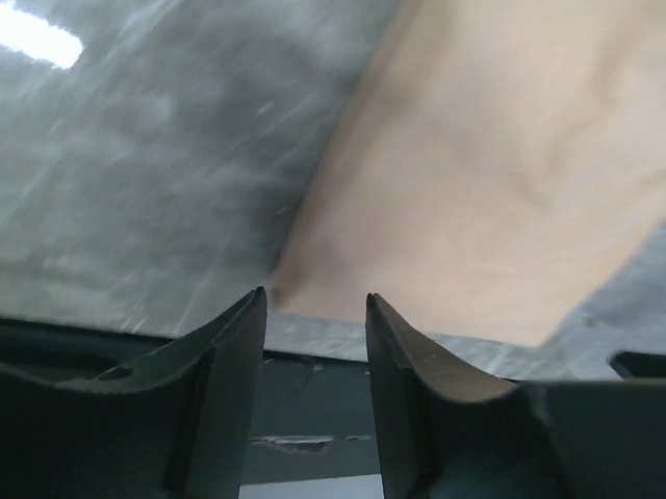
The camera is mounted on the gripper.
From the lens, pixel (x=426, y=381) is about 7.1 centimetres away.
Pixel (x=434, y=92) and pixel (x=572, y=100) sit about 7.7 centimetres from each other.
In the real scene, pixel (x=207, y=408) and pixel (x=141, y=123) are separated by 10.2 centimetres, point to point.
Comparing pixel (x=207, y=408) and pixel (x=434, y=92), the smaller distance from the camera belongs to pixel (x=207, y=408).
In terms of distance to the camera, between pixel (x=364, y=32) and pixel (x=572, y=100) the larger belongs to pixel (x=572, y=100).
